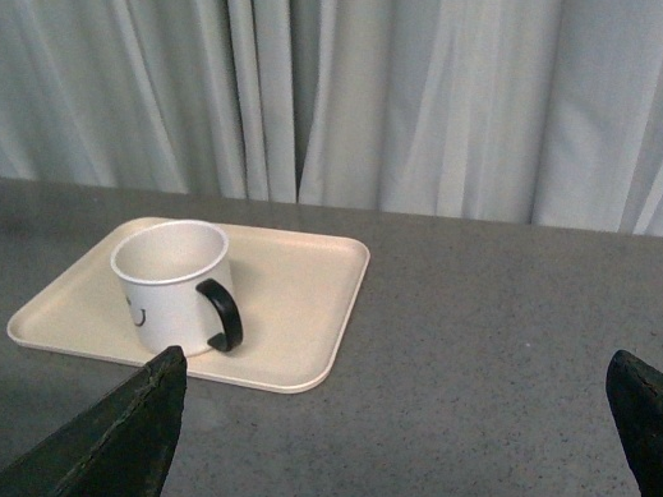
(1) Between the mug at column 174, row 285 and the surface at column 73, row 92, which is nearer the lens?
Solution: the mug at column 174, row 285
(2) Where along the depth axis is the handle at column 222, row 314, counting from the camera? (in m)
Solution: 0.397 metres
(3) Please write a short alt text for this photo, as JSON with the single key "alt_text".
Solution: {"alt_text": "A white mug with a black handle on a cream tray, on a dark grey speckled surface in front of pale curtains."}
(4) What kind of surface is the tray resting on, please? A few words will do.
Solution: A dark grey, speckled surface
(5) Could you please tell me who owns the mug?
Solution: Can't tell from the photo.
